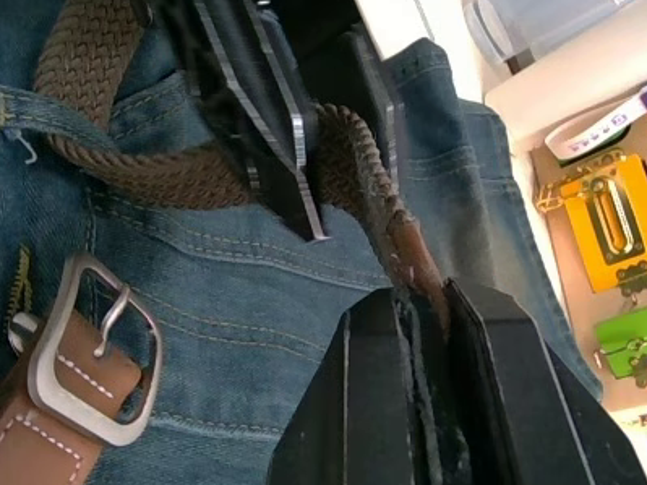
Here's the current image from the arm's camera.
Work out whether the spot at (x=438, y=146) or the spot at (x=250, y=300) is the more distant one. The spot at (x=438, y=146)
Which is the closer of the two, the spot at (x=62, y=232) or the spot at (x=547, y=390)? The spot at (x=547, y=390)
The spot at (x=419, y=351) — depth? About 75 millimeters
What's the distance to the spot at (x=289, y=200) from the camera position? About 141 millimeters
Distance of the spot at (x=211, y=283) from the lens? About 255 millimeters
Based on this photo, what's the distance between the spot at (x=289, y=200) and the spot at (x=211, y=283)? About 122 millimeters
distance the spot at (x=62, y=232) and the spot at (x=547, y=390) About 174 millimeters
